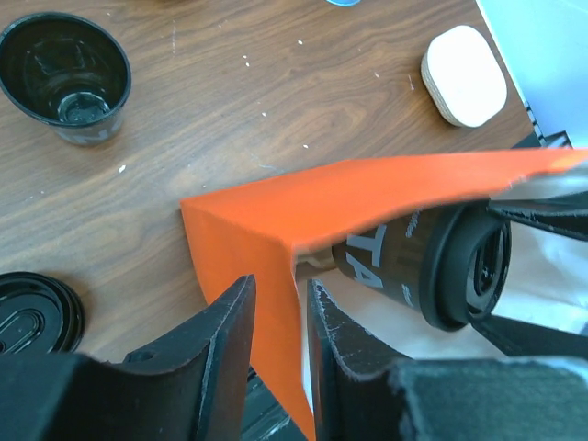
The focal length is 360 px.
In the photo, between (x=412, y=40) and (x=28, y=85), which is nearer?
(x=28, y=85)

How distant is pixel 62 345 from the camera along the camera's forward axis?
0.292m

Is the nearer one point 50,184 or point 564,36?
point 50,184

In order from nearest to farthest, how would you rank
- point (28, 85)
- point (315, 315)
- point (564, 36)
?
point (315, 315), point (28, 85), point (564, 36)

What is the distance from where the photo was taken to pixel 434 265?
190 mm

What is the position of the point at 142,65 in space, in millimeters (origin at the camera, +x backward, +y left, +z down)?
(-386, 171, -172)

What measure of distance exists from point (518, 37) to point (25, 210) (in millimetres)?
800

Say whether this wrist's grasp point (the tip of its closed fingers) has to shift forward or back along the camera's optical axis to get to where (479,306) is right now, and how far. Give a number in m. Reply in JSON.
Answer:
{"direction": "forward", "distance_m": 0.065}

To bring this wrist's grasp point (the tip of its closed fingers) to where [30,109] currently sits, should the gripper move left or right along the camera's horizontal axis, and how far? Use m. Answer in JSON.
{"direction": "left", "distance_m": 0.206}

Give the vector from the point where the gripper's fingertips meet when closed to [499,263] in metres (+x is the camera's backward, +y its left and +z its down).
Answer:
(-0.071, -0.131, 0.000)

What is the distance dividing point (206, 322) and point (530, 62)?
2.580 feet

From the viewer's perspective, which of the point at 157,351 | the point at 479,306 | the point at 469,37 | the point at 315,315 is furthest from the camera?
the point at 469,37

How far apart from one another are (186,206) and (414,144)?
0.347 m

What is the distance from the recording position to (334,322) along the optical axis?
3.72 inches

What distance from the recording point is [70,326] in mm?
297

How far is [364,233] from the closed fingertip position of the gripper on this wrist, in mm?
101

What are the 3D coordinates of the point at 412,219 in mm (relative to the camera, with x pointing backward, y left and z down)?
(-211, -66, -3)

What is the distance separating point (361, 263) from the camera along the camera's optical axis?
239 mm

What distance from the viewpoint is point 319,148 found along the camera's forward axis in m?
0.462

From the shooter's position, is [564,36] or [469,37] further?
[564,36]

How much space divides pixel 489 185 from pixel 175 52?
1.199 ft

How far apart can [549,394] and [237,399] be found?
0.292 ft

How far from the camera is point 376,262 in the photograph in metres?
0.226

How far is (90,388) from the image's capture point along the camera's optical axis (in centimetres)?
3.5

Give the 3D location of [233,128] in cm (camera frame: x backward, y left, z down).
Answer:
(-41.9, 7.7, -11.2)

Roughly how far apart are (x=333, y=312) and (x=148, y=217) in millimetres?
320

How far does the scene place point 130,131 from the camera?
1.226 ft
